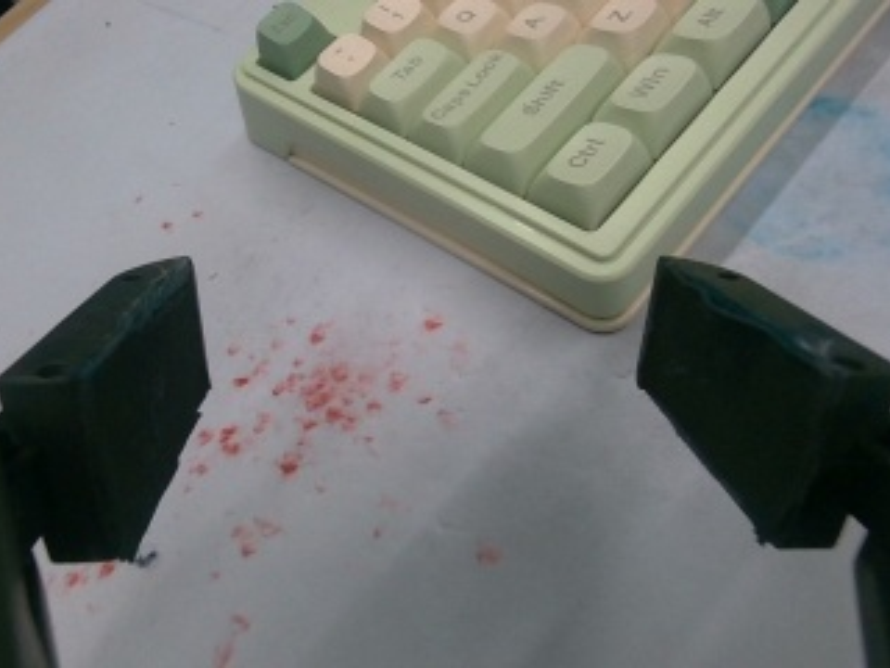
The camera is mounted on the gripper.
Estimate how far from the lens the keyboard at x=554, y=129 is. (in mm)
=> 136 millimetres
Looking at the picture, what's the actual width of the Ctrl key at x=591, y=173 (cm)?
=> 2.2 centimetres
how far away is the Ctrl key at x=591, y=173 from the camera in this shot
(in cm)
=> 12.6 centimetres
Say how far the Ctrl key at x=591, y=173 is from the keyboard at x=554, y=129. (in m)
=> 0.017 metres
